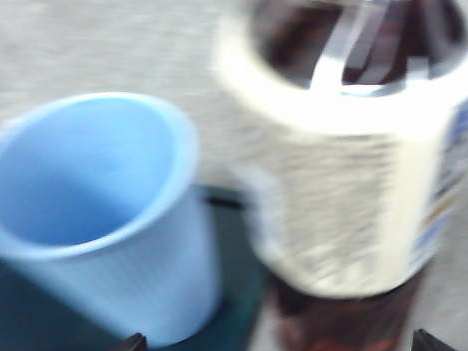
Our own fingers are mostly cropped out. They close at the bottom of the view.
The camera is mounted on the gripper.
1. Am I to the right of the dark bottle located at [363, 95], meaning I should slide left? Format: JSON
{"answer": false}
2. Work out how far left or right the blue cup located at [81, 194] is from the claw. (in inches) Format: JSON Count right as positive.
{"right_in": -3.7}
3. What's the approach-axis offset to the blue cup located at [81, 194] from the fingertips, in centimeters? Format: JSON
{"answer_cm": 10.5}
